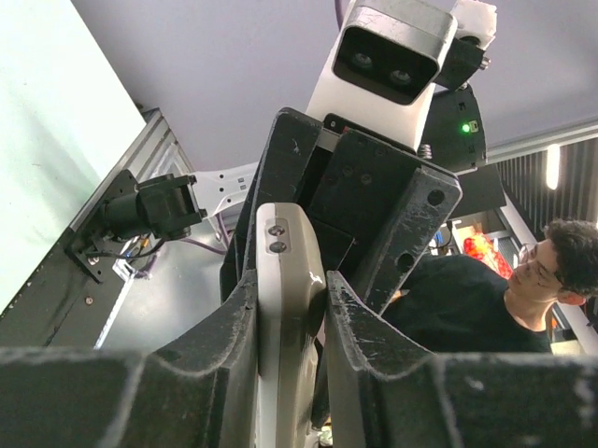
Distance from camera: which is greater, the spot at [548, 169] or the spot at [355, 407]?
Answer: The spot at [548, 169].
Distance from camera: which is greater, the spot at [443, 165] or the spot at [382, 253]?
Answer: The spot at [443, 165].
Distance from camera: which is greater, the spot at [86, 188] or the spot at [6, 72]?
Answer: The spot at [86, 188].
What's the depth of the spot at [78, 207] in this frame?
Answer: ~54.9 centimeters.
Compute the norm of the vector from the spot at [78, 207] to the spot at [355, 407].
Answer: ~57.7 centimeters.
